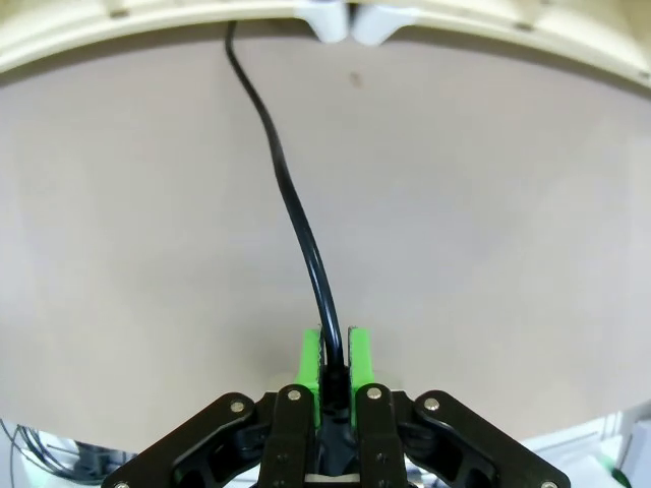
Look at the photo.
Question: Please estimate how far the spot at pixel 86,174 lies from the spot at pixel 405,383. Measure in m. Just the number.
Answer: 0.356

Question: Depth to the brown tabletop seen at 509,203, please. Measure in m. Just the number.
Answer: 0.316

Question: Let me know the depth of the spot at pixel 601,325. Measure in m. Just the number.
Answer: 0.318

